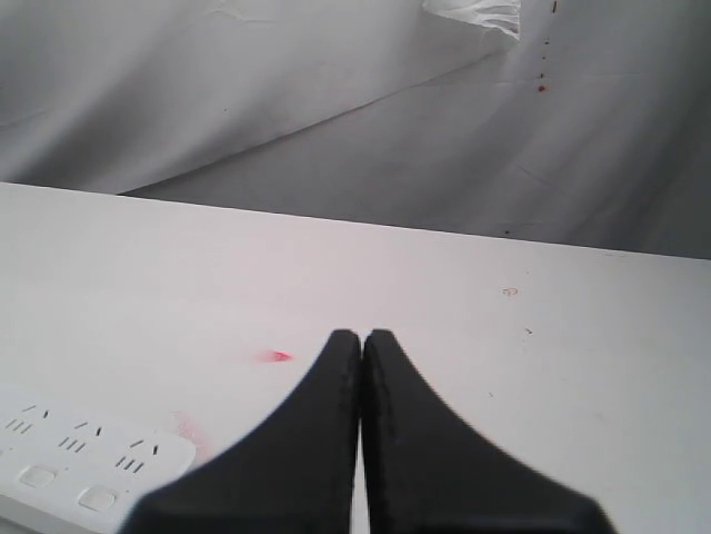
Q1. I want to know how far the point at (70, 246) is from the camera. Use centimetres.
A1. Maybe 62.2 cm.

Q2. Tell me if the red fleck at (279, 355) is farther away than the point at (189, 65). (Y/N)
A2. N

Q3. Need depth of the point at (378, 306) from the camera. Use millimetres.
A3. Depth: 524 mm.

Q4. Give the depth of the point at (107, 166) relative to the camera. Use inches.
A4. The point at (107, 166) sits about 41.5 in away.

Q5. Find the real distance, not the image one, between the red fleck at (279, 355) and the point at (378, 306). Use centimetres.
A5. That's roughly 11.6 cm.

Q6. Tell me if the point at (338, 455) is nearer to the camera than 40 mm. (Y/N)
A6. N

